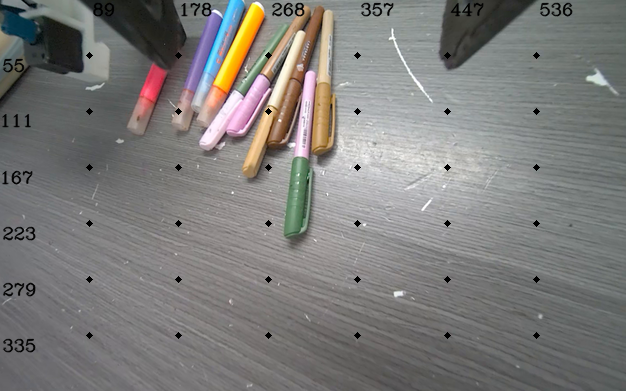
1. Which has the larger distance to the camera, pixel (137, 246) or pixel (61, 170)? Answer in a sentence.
Pixel (61, 170) is deeper.
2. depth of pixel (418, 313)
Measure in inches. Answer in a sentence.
I'd say 6.4 inches.
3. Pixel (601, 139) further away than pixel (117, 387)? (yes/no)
No.
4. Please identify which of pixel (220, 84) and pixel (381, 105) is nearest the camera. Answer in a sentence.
Pixel (381, 105) is closer.
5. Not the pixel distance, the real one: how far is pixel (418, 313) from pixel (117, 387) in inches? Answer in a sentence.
That's roughly 9.2 inches.
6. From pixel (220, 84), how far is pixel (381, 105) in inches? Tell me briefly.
Estimated: 6.0 inches.
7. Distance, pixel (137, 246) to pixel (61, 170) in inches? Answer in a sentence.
I get 6.6 inches.
